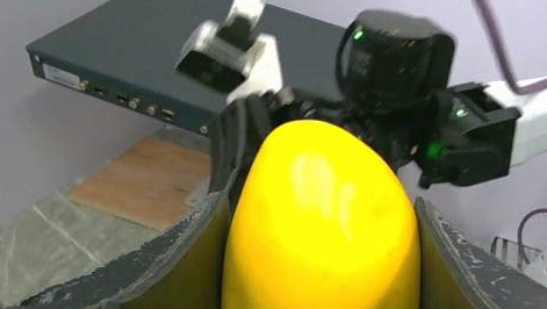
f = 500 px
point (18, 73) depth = 74.0 cm.
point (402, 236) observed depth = 11.8 cm.
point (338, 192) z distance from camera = 12.0 cm.
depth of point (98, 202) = 85.8 cm.
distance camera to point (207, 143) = 105.4 cm.
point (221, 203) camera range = 13.5 cm.
